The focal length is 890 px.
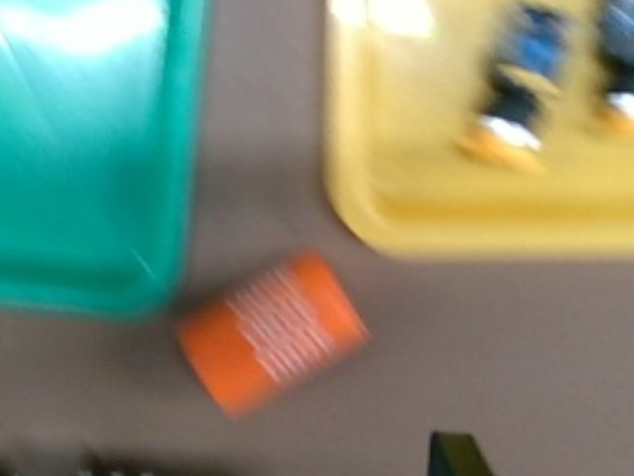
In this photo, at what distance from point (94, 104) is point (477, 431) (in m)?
0.268

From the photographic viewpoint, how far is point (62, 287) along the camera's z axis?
436 millimetres

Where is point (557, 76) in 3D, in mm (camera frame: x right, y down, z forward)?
(116, -79, 436)

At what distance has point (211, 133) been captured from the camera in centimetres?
45.3

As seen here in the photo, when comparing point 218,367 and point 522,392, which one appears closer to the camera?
point 218,367

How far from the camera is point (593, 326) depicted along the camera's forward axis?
19.58 inches

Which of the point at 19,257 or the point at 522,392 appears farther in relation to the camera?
the point at 522,392

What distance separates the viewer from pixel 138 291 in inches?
17.31

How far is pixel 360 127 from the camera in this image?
45.1cm

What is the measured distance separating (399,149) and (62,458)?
23.8 cm

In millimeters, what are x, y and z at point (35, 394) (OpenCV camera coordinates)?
(-148, 82, 465)

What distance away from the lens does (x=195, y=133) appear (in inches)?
17.77

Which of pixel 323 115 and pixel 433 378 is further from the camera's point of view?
pixel 433 378

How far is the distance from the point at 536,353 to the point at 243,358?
0.537ft

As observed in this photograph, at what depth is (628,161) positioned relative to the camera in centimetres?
48.2

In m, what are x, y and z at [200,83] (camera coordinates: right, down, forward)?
(-0.060, -0.079, 0.447)

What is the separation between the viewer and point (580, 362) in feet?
1.640

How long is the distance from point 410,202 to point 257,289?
0.092 meters

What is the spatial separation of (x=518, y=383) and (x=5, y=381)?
272mm

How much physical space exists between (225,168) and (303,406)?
0.439 feet

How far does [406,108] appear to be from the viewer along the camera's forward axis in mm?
462
